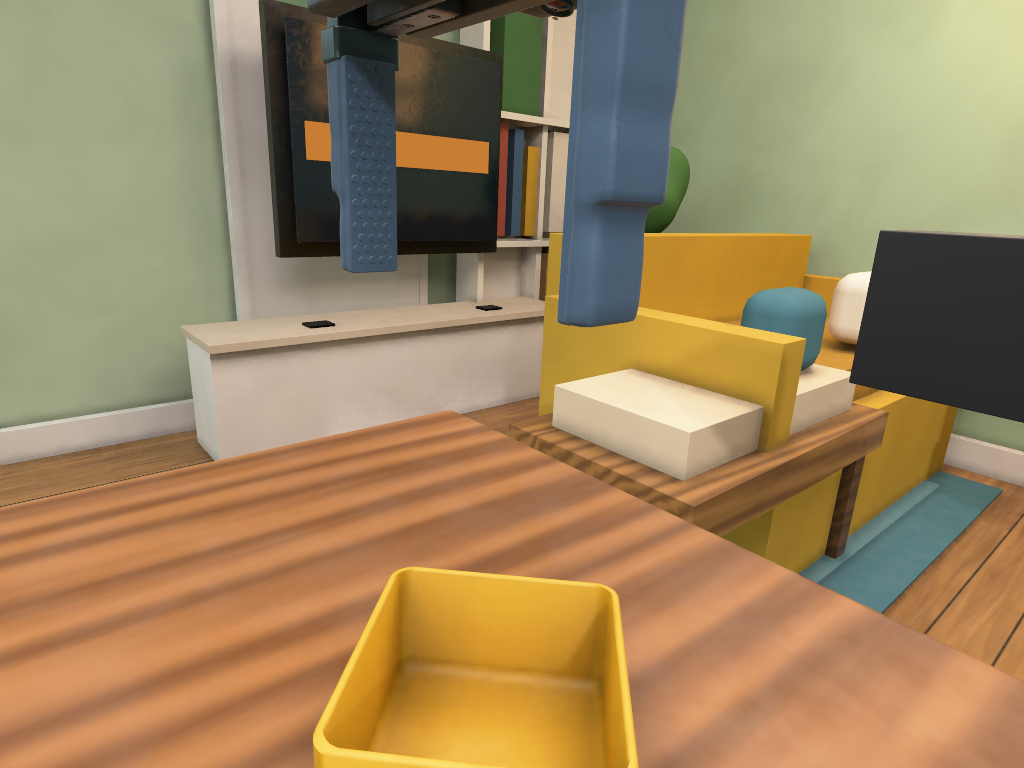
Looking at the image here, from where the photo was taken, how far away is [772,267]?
2.45m

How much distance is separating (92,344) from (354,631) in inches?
96.19

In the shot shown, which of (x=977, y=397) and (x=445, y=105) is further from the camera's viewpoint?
(x=445, y=105)

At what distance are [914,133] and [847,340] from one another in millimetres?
1109

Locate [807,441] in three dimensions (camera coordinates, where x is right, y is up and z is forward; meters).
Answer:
(0.671, -0.130, 1.393)

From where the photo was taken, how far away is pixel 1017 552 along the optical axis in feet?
5.96

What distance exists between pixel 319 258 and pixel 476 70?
102.9cm

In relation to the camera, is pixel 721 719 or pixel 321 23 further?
pixel 321 23

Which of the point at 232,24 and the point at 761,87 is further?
the point at 761,87

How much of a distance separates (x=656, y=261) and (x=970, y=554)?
1.26 m

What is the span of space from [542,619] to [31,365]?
2.53 m

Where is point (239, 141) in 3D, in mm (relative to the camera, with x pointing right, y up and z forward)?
(-1031, 918, 2324)

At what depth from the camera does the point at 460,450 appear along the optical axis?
49.5 cm

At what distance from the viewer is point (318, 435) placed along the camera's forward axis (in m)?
2.35

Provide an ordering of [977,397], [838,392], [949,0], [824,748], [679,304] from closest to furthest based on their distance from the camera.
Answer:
[824,748] → [977,397] → [838,392] → [679,304] → [949,0]

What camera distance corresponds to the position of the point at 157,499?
1.302 ft

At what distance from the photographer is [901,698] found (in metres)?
0.26

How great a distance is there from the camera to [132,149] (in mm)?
2168

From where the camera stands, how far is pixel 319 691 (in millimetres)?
249

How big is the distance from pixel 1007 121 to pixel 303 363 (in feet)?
8.73

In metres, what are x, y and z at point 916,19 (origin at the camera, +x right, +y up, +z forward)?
(1.535, 1.383, 2.330)

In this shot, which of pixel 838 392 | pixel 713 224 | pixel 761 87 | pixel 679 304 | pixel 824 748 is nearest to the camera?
pixel 824 748

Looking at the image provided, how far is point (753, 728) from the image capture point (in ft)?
0.79
